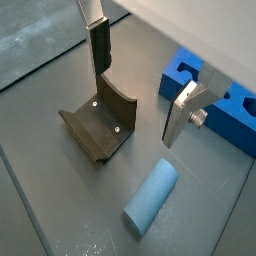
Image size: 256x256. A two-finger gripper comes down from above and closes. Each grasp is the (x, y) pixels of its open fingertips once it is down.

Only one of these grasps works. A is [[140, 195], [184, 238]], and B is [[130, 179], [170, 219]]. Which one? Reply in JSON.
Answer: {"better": "B", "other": "finger_hits_object"}

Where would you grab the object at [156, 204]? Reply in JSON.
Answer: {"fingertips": [[137, 180], [166, 213]]}

